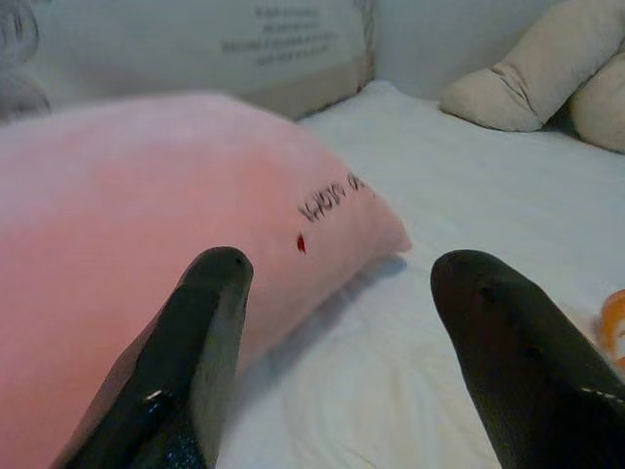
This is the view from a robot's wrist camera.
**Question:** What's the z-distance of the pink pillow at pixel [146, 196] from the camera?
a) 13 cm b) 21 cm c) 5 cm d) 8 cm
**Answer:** b)

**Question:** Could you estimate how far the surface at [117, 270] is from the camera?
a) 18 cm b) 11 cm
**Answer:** a)

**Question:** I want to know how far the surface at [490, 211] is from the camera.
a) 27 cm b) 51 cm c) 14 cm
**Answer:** b)

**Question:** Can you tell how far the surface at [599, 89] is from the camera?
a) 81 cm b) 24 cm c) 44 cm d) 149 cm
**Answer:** a)

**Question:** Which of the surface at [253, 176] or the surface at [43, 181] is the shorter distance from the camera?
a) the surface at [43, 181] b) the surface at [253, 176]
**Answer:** a)

